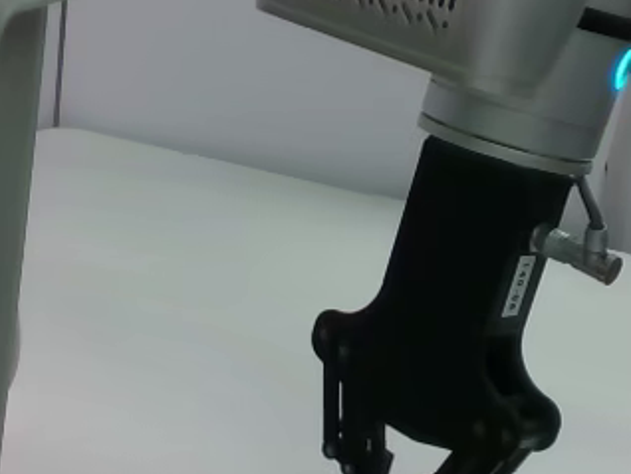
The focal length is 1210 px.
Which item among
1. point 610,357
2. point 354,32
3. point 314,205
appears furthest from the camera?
point 314,205

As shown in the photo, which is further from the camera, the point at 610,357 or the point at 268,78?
the point at 268,78

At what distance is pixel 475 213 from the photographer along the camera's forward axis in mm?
343

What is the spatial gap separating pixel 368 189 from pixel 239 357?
32.7 cm

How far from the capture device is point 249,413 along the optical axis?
0.518 metres

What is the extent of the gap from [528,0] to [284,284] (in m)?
0.384

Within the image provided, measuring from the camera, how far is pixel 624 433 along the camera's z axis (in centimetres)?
55.5

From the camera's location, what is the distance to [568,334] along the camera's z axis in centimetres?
65.9

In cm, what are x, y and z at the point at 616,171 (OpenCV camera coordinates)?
(20.7, -4.5, 84.2)

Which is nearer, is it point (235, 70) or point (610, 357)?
point (610, 357)

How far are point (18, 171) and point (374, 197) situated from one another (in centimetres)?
53.6

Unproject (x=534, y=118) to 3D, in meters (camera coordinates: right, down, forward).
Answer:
(0.059, -0.032, 0.329)

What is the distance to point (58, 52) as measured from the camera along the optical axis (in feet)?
2.866

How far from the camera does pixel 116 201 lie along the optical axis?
2.469 feet

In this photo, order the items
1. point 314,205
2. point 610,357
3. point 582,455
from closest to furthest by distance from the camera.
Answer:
1. point 582,455
2. point 610,357
3. point 314,205

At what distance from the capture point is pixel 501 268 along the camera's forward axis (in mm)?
346

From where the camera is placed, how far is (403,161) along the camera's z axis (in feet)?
2.834

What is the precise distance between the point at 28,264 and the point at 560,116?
381 mm

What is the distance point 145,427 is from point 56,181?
0.317 m

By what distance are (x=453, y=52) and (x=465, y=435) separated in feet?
0.390

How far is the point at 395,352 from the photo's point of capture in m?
0.366

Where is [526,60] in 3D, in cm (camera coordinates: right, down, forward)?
(5.3, -4.4, 30.4)

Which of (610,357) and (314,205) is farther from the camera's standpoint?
(314,205)
